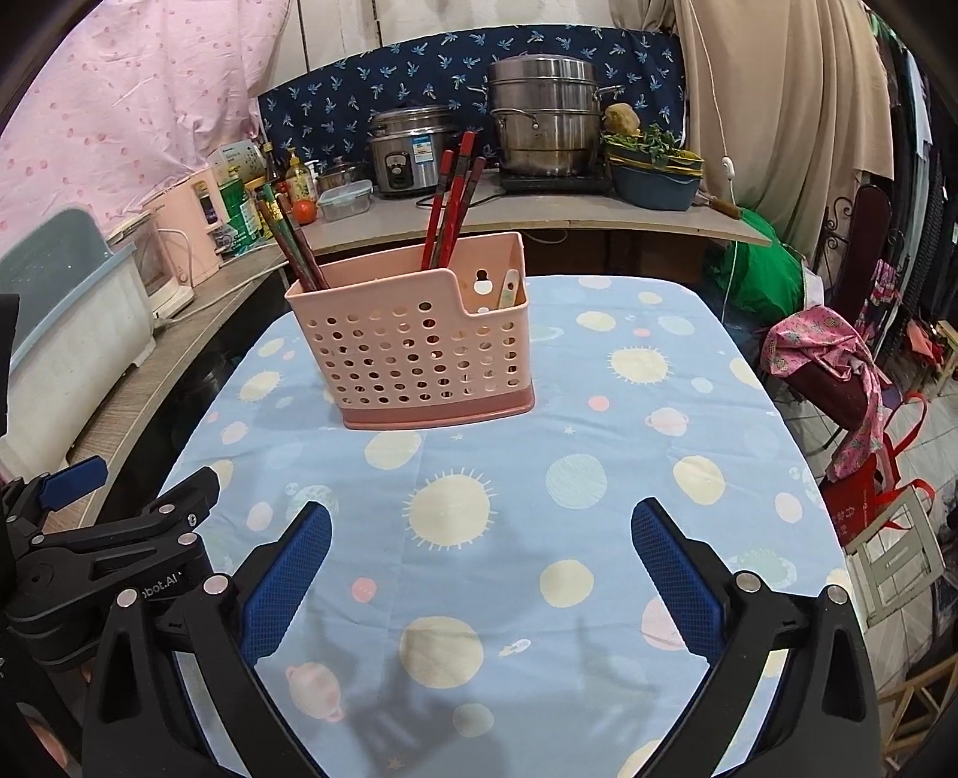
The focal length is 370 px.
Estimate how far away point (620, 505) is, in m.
0.252
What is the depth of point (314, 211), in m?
0.849
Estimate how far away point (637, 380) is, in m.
0.343
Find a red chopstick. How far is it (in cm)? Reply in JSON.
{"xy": [447, 155], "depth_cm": 23.8}
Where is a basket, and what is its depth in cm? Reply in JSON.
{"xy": [411, 347], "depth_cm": 27.7}
